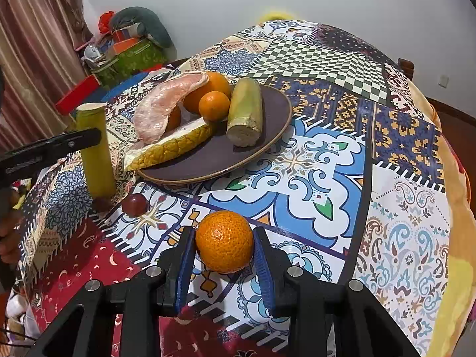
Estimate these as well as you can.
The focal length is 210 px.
Query: What sign is the patchwork cloth at x=348, y=193's horizontal offset from centre if rightward counts as positive, negative or positive? Return JSON.
Result: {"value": "positive"}
Query: Which border of the image, left or right, is nearer to the patchwork cloth at x=348, y=193? Return JSON.
Result: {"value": "right"}
